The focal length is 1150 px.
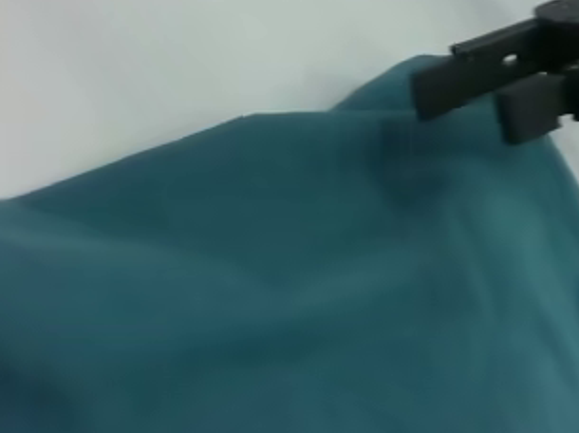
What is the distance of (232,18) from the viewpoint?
0.516 m

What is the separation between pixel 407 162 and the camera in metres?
0.502

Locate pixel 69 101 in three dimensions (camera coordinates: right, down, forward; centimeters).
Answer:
(-7.8, -4.1, 41.1)

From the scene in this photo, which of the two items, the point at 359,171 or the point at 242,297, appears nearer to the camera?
the point at 242,297

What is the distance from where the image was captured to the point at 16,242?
342 millimetres

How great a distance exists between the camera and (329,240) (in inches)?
17.51

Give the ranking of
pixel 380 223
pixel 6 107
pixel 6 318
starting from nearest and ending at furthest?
pixel 6 318 → pixel 6 107 → pixel 380 223

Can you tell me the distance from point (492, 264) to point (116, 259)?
0.193 m

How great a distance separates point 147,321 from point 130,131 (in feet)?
0.298

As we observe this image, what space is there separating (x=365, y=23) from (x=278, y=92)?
11.3cm

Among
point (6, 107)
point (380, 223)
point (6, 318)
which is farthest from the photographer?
point (380, 223)

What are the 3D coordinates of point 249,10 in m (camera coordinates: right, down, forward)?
(-0.018, -0.094, 0.529)

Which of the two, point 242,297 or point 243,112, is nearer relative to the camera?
point 242,297

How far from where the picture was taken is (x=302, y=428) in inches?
14.76

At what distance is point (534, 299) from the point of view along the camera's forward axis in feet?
1.619

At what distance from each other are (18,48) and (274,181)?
0.109 meters

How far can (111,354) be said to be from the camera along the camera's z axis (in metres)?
0.340

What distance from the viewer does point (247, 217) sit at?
0.425 meters

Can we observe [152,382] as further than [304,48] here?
No

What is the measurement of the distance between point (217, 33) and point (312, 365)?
172 millimetres

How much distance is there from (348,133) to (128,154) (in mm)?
115

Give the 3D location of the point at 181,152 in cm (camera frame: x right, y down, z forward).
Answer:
(-4.0, -2.4, 42.8)

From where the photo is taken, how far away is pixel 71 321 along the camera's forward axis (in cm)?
33.7
